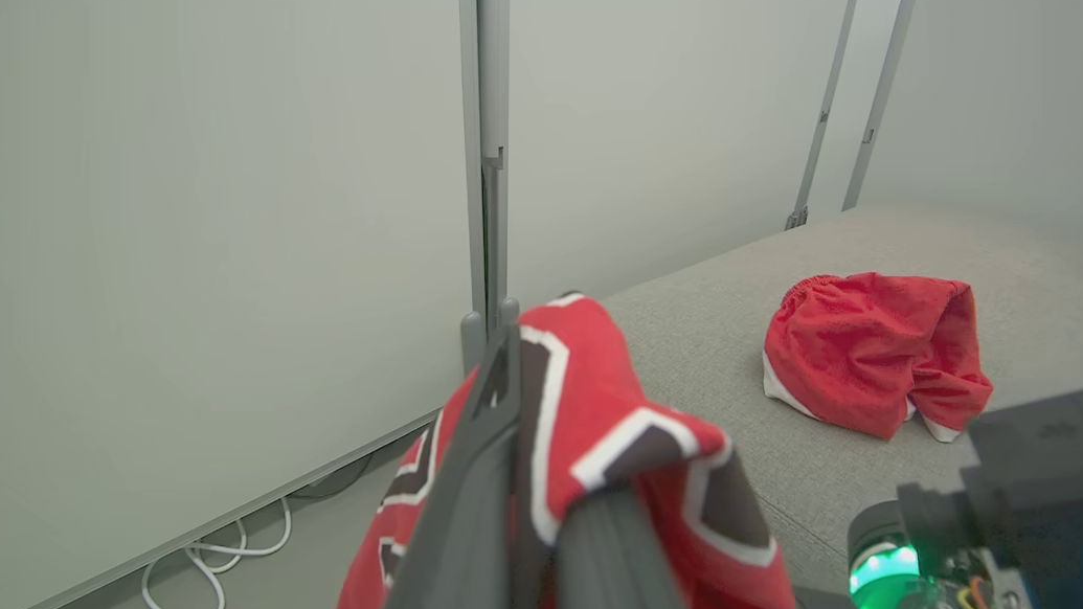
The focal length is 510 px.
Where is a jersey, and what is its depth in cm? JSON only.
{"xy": [607, 446], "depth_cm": 6.6}
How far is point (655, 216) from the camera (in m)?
1.07
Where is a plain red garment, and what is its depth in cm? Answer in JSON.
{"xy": [869, 345], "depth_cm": 40.8}
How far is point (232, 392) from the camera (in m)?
0.63
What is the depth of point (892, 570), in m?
0.16
